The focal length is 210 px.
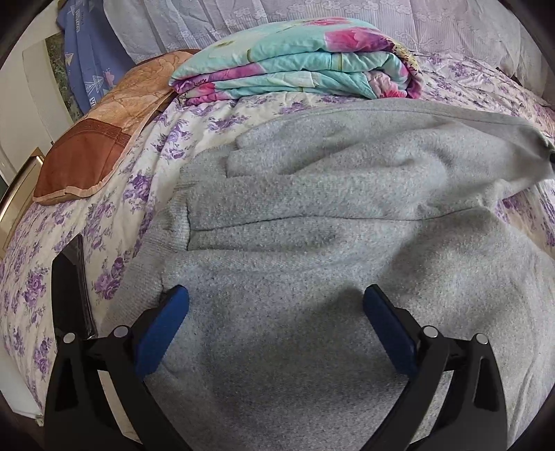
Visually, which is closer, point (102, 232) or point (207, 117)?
point (102, 232)

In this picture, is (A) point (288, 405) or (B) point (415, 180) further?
(B) point (415, 180)

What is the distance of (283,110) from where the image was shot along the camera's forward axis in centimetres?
25.5

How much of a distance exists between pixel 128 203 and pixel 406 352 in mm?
248

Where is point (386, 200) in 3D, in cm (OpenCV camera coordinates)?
(6.3, -1.6, 10.9)

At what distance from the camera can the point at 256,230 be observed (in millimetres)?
117

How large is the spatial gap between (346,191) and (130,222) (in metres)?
0.19

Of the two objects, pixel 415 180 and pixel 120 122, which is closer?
pixel 415 180

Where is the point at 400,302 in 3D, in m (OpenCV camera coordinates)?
(0.070, 0.042, 0.100)

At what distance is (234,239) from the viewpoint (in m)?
0.12

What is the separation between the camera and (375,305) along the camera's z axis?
9.2 centimetres

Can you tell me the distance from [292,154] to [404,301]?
12.4 centimetres

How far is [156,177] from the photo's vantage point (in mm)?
187

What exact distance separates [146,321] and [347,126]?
19.1cm

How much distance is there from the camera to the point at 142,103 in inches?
11.72

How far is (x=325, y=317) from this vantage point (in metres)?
0.10

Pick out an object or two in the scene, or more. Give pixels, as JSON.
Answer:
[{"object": "orange-brown pillow", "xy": [94, 149]}, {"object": "black phone", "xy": [71, 288]}]

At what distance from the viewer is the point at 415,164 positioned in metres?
0.11
